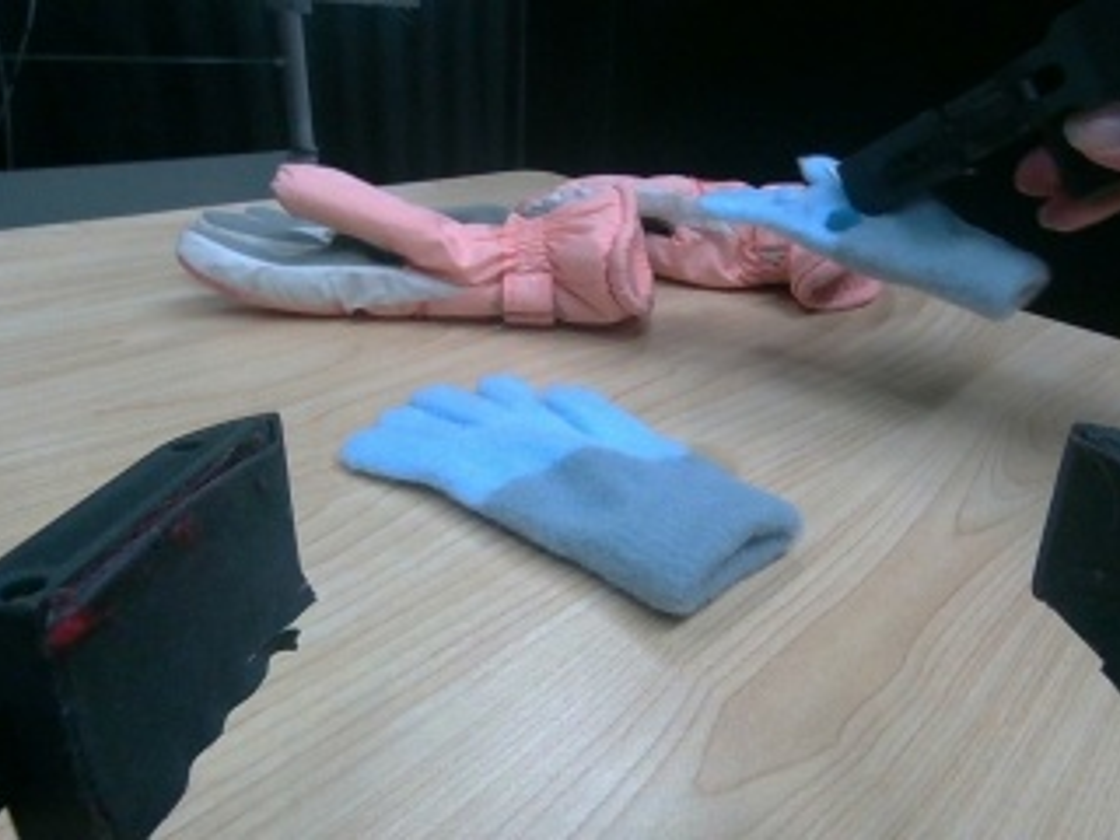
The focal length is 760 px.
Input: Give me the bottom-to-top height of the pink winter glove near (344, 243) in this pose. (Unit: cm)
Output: 5.5
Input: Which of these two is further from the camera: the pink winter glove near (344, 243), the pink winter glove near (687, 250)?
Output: pink winter glove near (687, 250)
